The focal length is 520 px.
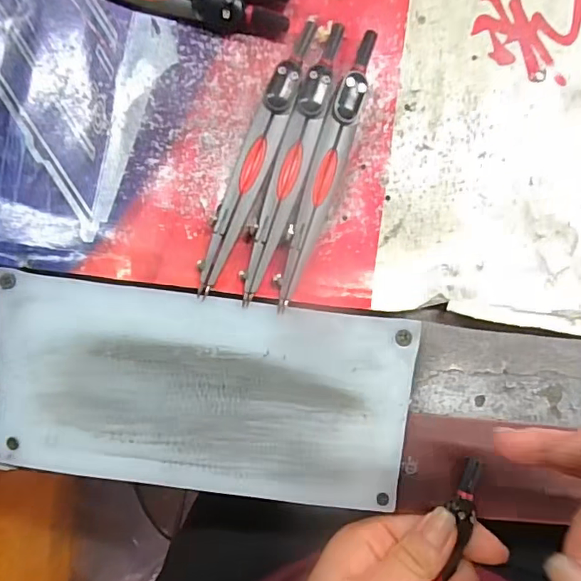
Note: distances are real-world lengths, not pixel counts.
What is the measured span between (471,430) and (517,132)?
5.75 inches

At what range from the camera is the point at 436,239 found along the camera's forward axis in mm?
258

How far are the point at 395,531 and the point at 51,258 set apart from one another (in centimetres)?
21.0

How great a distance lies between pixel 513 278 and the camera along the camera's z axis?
0.256 meters

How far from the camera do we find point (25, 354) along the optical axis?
24.3 cm

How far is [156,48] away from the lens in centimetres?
26.1

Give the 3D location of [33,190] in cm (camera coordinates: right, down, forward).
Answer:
(-12.2, -4.6, 25.4)

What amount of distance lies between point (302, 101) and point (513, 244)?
0.121 meters

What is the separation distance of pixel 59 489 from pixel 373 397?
0.501m

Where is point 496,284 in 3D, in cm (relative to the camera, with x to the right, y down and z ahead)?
(9.9, -0.2, 25.5)

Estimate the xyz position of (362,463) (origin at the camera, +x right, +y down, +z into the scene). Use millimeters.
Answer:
(35, 84, 244)

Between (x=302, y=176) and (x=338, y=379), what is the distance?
9.7 centimetres

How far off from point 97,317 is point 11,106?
107 millimetres

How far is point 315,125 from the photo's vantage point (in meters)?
0.252

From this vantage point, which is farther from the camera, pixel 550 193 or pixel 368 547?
pixel 550 193

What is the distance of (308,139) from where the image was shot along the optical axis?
25.1 centimetres

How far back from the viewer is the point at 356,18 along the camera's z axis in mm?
263

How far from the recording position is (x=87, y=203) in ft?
0.835

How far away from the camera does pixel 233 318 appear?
0.808 feet

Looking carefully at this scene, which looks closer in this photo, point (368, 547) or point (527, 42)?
point (368, 547)
